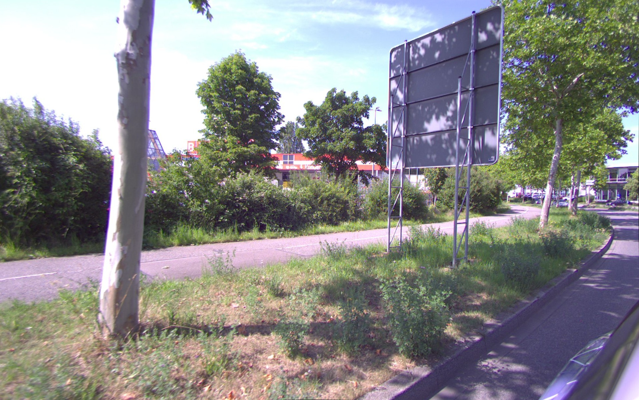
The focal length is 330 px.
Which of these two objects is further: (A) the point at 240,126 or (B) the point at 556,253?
(A) the point at 240,126

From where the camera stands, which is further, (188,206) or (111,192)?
(188,206)

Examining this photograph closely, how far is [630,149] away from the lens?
973 inches

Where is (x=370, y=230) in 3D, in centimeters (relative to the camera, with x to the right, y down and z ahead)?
(233, 139, 1381)

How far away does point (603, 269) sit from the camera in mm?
7262

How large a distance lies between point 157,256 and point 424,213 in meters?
16.6

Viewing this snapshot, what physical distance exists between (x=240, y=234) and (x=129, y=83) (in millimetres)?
8583

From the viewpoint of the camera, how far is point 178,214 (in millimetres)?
10558

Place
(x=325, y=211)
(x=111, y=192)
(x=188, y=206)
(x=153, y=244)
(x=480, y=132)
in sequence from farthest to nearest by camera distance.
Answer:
1. (x=325, y=211)
2. (x=188, y=206)
3. (x=111, y=192)
4. (x=153, y=244)
5. (x=480, y=132)

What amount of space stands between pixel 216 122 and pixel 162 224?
34.4ft

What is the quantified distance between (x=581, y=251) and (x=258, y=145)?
16.0 metres

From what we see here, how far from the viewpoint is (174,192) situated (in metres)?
11.3

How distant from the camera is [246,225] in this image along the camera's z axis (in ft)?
38.9

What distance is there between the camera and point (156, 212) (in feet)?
32.9

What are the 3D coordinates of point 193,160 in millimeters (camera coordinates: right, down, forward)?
(-4174, -1168, 11358)

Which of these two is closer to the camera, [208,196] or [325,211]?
[208,196]

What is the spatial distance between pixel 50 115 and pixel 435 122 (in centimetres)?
959

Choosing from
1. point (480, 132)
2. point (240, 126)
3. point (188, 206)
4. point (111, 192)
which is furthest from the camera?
point (240, 126)

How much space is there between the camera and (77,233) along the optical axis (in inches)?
350

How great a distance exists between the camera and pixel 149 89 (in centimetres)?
294

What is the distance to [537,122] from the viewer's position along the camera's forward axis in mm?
14656

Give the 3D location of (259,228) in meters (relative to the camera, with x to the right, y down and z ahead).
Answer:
(-1.99, 1.11, 11.74)

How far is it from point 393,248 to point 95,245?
7201 millimetres
